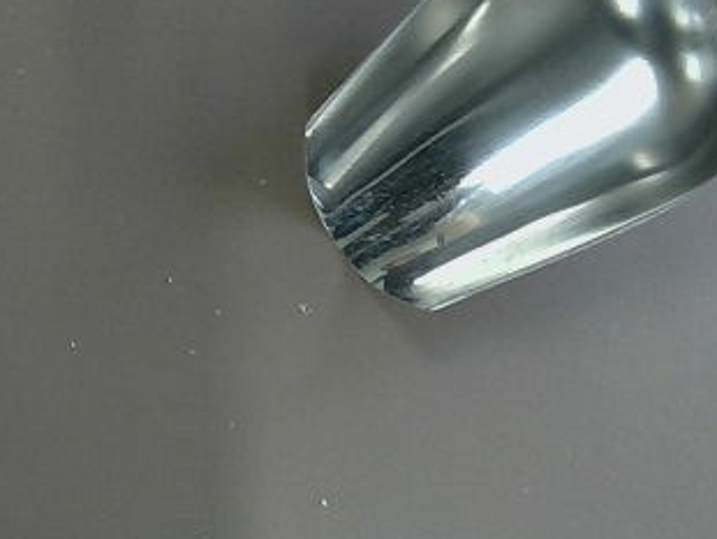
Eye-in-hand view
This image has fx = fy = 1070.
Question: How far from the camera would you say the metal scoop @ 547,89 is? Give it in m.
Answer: It's 0.320 meters away.

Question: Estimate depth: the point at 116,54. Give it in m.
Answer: Roughly 0.348 meters from the viewpoint.

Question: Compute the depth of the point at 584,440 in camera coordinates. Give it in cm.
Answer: Depth: 34.3 centimeters.

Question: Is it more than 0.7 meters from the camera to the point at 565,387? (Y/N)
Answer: N

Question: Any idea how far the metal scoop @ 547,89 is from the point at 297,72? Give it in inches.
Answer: That's roughly 3.2 inches.

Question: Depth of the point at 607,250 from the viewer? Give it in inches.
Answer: The depth is 13.6 inches.

